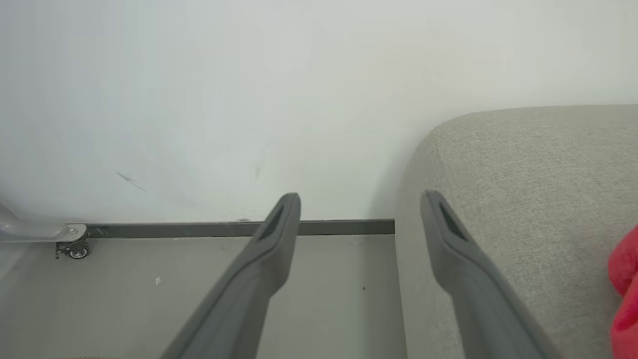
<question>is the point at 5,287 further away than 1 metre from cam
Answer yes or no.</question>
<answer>no</answer>
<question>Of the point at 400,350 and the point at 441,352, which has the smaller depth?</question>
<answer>the point at 441,352</answer>
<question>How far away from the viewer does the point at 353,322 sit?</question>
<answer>0.527 metres</answer>
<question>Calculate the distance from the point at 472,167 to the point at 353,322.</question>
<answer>0.368 metres</answer>
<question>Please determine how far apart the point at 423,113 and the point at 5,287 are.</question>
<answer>0.922 metres</answer>
